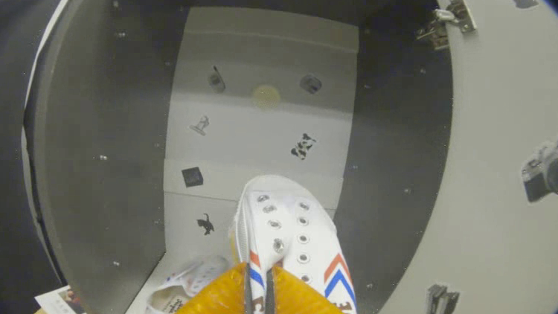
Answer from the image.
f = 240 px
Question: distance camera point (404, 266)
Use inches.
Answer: About 8.8 in.

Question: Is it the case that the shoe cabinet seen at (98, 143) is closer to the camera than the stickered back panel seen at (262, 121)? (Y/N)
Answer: Y.

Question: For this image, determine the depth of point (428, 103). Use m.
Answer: About 0.226 m.

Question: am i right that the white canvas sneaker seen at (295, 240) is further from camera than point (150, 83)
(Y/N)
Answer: N.

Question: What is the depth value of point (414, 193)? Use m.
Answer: About 0.242 m.

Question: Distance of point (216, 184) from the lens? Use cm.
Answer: About 42.7 cm.

